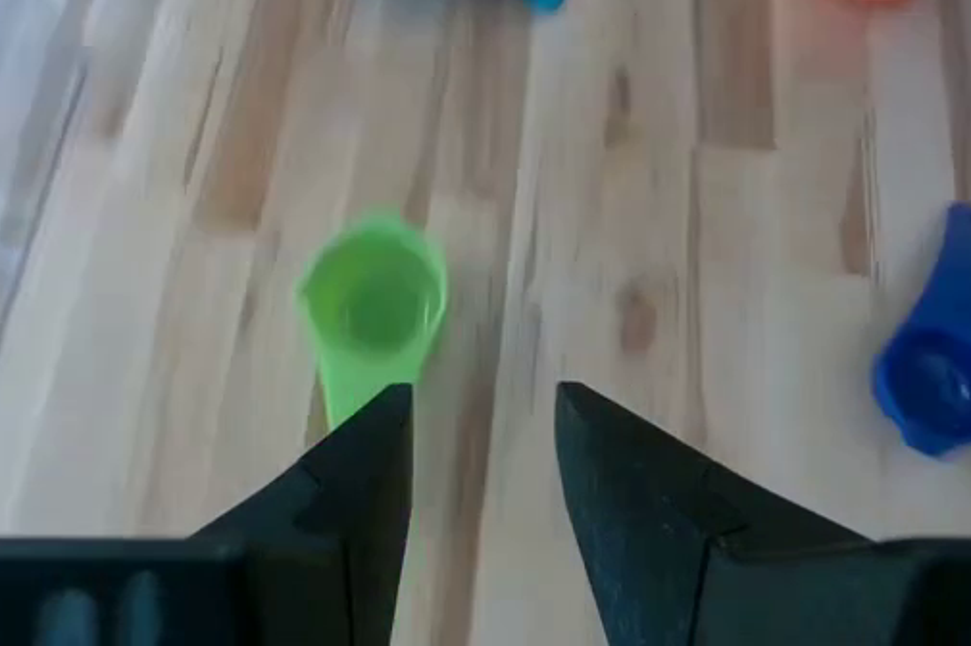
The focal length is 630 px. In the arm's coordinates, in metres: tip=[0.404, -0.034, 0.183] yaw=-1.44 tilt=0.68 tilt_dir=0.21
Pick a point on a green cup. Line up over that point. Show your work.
Green cup: pixel (375, 300)
Where the gripper would land: (485, 476)
Error right in the image ≈ -0.052 m
Error up in the image ≈ 0.085 m
Image right, in the arm's axes = (cos(yaw), sin(yaw)) = (cos(-1.44), sin(-1.44)) = (0.130, -0.991)
Image up, in the arm's axes = (-sin(yaw), cos(yaw)) = (0.991, 0.130)
Move = error right * image right + error up * image up = -0.052 * (0.130, -0.991) + 0.085 * (0.991, 0.130) = (0.077, 0.063) m
New position = tip + move = (0.404, -0.034) + (0.077, 0.063) = (0.481, 0.029) m
Length of the move = sqrt(0.077^2 + 0.063^2) = 0.099 m
Lined up already (within 0.02 m)? 0.099 >= 0.02, so no
